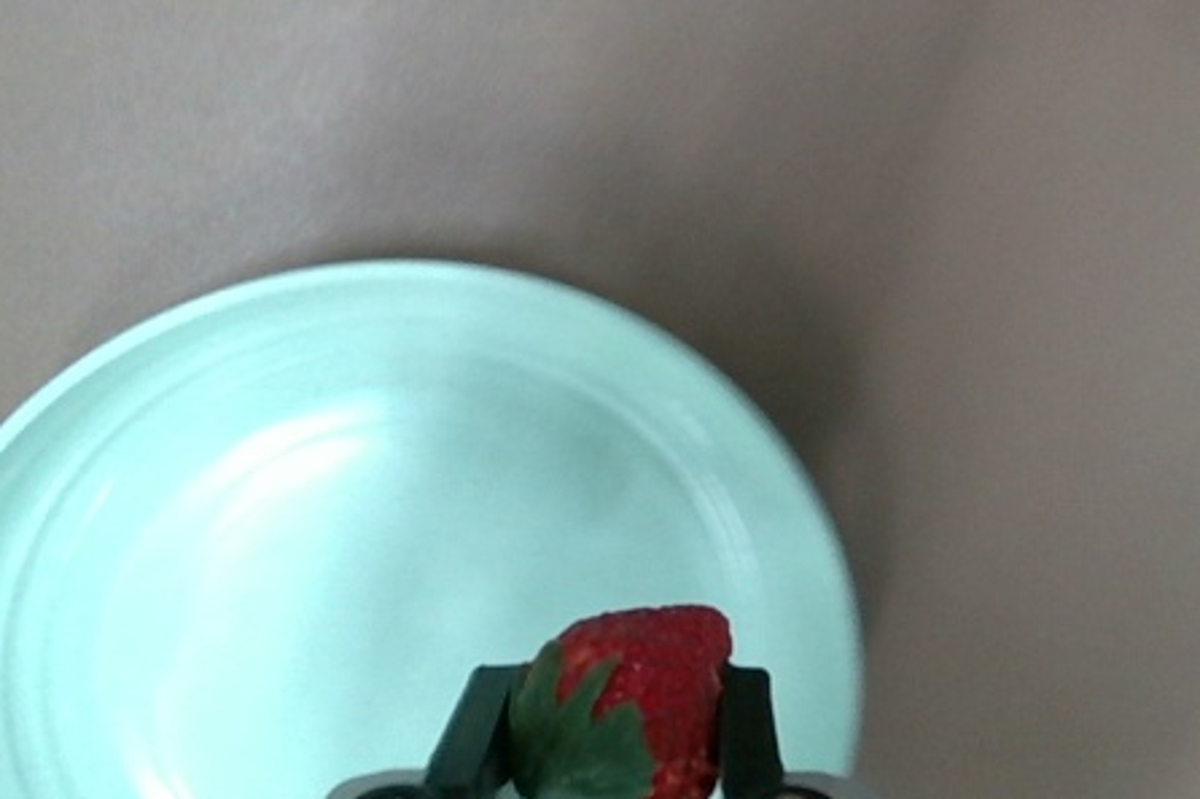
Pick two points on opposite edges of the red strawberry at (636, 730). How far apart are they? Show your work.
Actual span: about 2.8 cm
Endpoints: (512, 730), (714, 730)
Span in the image = 714 - 512 = 202 px
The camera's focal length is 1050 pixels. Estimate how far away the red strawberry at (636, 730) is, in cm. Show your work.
Distance = focal length * actual span / span in the image = 1050 * 2.8 / 202 = 14.6 cm
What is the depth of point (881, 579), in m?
0.259
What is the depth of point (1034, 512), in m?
0.264
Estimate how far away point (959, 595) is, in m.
0.264
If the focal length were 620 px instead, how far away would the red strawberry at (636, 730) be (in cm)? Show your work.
Distance = focal length * actual span / span in the image = 620 * 2.8 / 202 = 8.6 cm
